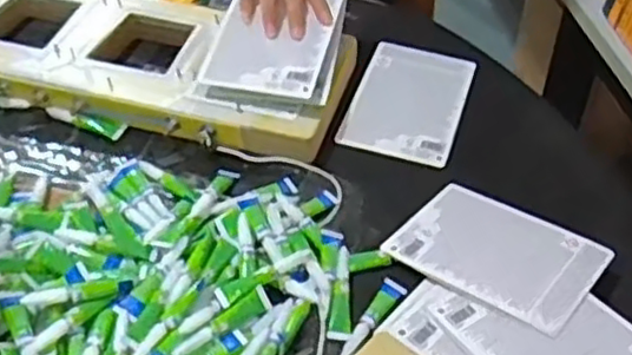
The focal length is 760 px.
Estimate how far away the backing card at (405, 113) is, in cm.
83.0
